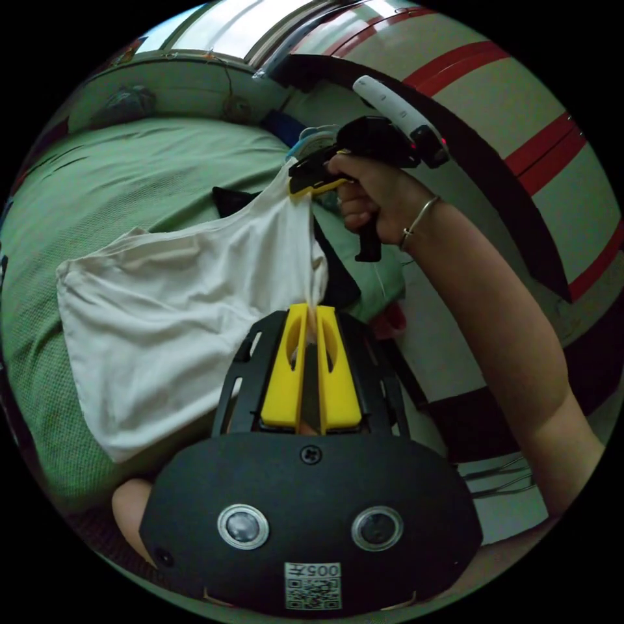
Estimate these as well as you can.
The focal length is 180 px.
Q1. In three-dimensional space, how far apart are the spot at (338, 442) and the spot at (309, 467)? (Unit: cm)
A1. approx 1.2 centimeters

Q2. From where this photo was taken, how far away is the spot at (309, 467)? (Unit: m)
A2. 0.044 meters, roughly.

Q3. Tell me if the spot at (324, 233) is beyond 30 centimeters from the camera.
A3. Yes

